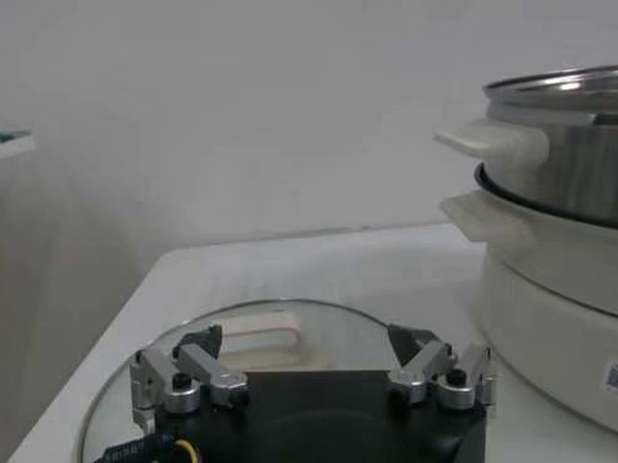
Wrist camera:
> How much distance separates the camera from point (54, 150)?
61.1 cm
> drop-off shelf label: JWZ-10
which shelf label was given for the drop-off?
shelf label JWZ-10
> Which is closer to the camera if you compare point (78, 288) and the cover at pixel (281, 331)?
The cover at pixel (281, 331)
> From the camera's viewpoint, is point (207, 443) closer in than point (436, 293)? Write 1 for yes and 0 for no.
1
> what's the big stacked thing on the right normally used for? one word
cooking
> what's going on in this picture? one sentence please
a robot gripper is over a white surface with a clear round lid lying on it, next to a stacked cream and silver pot against a plain wall.
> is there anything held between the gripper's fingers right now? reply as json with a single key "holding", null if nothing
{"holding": null}
